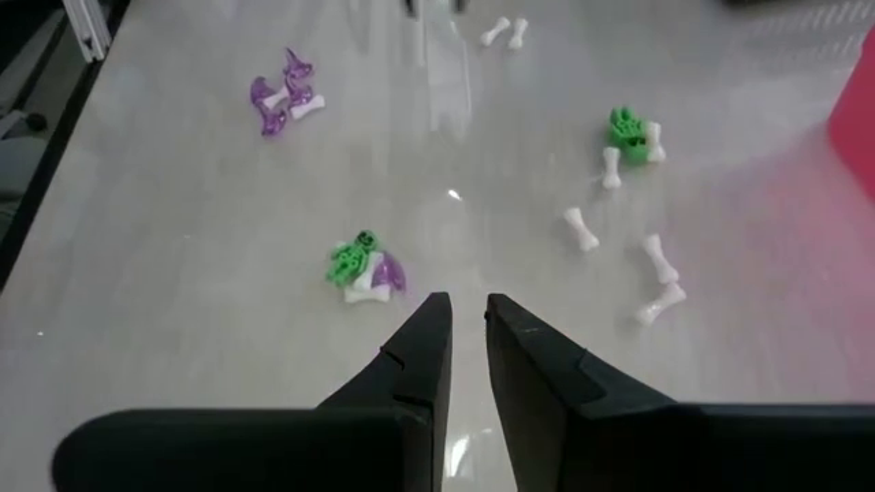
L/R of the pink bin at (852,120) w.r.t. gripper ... right
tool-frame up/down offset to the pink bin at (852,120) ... up: 3.7 centimetres
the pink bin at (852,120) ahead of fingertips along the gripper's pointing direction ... 11.5 centimetres
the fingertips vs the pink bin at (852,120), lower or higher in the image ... lower
